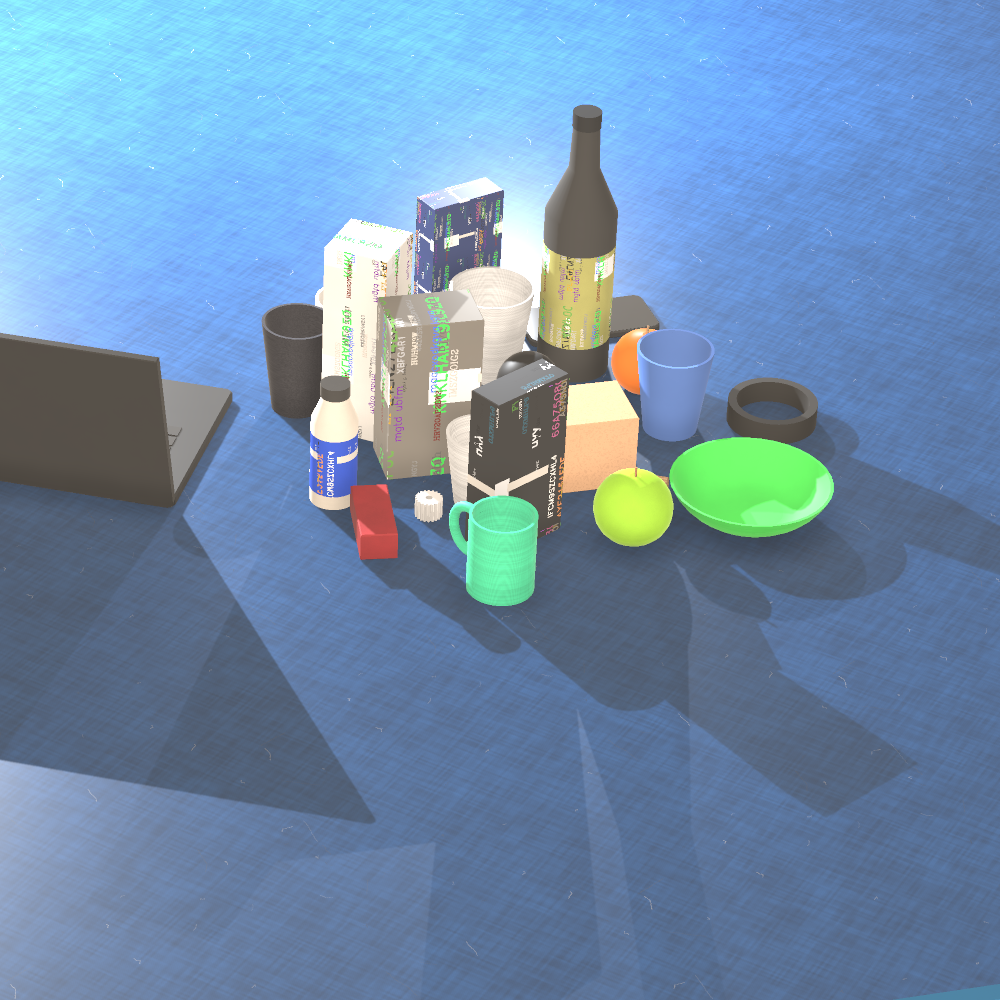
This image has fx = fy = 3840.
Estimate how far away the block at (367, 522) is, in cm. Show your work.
True span ~ 4.1 cm
Endpoints: (353, 526), (393, 517)
Apparent span = sqrt((393 - 353)**2 + (526 - 517)**2) = 41 px
Distance = focal length * true span / apparent span = 3840 * 4.1 / 41 = 384.0 cm
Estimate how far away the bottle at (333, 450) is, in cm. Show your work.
True span ~ 14.0 cm
Endpoints: (332, 509), (335, 375)
Apparent span = sqrt((335 - 332)**2 + (509 - 375)**2) = 134 px
Distance = focal length * true span / apparent span = 3840 * 14.0 / 134 = 401.2 cm
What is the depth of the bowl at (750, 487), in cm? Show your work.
True span ~ 16.2 cm
Endpoints: (671, 487), (833, 487)
Apparent span = 833 - 671 = 162 px
Distance = focal length * true span / apparent span = 3840 * 16.2 / 162 = 384.0 cm
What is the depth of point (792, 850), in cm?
339.1
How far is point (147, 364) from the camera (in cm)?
366.0
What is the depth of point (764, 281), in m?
4.243
